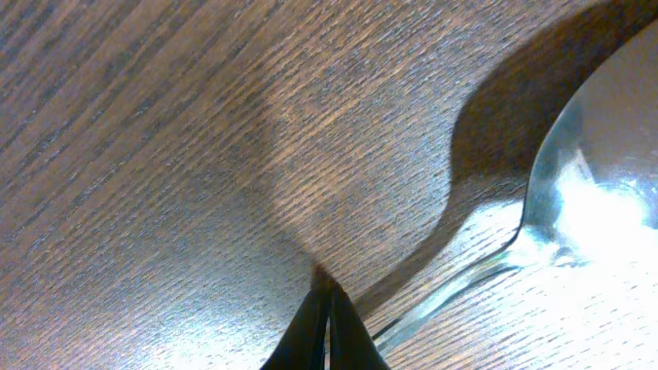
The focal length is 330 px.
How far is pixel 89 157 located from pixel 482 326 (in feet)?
0.378

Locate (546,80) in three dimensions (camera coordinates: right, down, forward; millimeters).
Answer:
(48, -22, 71)

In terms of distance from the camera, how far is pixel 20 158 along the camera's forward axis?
0.080 m

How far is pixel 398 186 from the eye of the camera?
0.267ft

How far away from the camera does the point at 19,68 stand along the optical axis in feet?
0.235

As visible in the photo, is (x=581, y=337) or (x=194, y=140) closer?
(x=194, y=140)

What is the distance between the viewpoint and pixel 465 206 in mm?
83

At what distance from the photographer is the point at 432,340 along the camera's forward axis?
0.329 feet

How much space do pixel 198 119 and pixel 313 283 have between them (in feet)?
0.171

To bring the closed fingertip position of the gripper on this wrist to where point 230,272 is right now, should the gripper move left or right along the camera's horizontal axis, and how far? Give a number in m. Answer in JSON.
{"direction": "left", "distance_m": 0.026}

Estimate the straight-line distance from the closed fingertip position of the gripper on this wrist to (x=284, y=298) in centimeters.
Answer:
1.2

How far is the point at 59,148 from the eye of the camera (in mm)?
79

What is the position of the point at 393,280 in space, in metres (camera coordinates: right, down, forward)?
(0.019, 0.027, 0.092)

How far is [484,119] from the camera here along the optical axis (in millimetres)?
75

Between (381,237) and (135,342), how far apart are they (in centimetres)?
8.3

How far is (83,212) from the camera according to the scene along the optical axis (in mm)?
85

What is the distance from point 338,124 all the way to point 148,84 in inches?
1.68

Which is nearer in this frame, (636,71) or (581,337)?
(636,71)

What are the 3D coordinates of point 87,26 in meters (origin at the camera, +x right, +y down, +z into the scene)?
(-0.049, -0.033, 0.068)

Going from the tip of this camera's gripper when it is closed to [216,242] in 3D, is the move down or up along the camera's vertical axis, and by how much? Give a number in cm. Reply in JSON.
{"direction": "up", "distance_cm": 1.9}

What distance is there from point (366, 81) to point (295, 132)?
19mm

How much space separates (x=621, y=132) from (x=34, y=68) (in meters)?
0.130

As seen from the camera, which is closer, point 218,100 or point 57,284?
point 218,100

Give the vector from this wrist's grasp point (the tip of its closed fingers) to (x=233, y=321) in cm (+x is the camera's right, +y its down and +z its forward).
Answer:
(-2.7, 0.6, 0.3)

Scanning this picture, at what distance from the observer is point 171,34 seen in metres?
0.069
